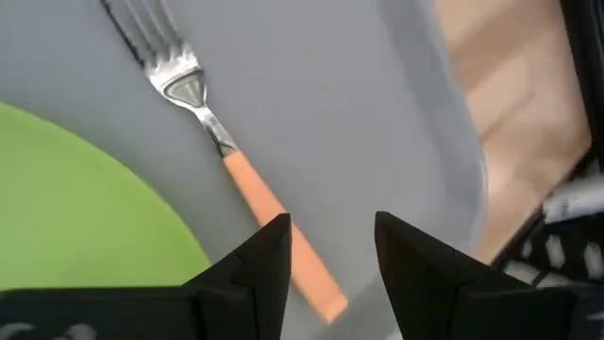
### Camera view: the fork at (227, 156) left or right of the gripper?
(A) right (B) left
B

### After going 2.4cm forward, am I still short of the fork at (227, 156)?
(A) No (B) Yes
B

